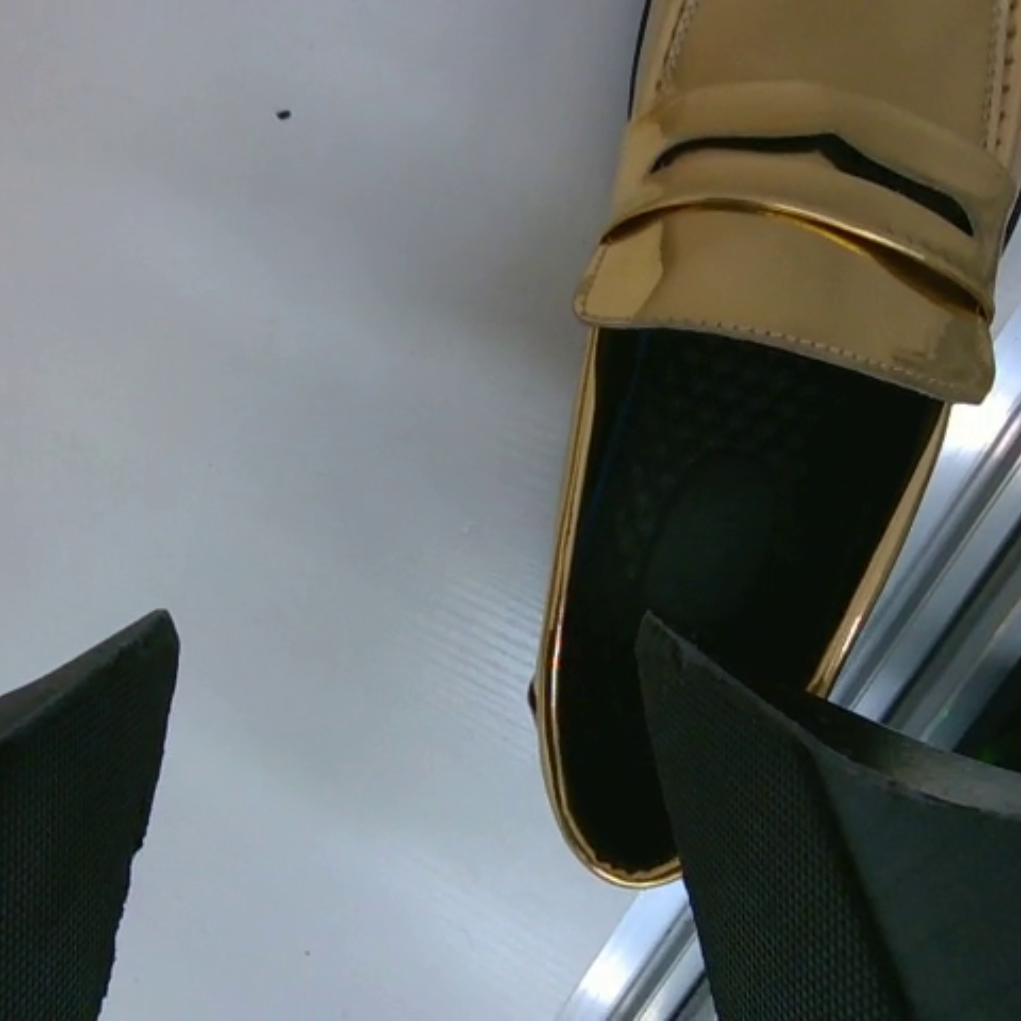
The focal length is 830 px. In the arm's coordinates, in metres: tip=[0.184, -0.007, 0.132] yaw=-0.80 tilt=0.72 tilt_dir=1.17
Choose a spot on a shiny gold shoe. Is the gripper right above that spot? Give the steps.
Shiny gold shoe: at (788, 288)
Going straight down, the gripper lands at: (531, 501)
Gap right in the picture ≈ 0.062 m
Gap up in the picture ≈ 0.060 m
Picture right, in the arm's axes = (cos(yaw), sin(yaw)) = (cos(-0.80), sin(-0.80)) = (0.697, -0.717)
Picture up, in the arm's axes = (-sin(yaw), cos(yaw)) = (0.717, 0.697)
Move = gap right × picture right + gap up × picture up = 0.062 × (0.697, -0.717) + 0.060 × (0.717, 0.697) = (0.086, -0.003) m
Goal = tip + move = (0.184, -0.007) + (0.086, -0.003) = (0.270, -0.010) m
Length of the move = √(0.086² + (-0.003)²) = 0.086 m
Lined up (within 0.02 m)? 0.086 ≥ 0.02, so no
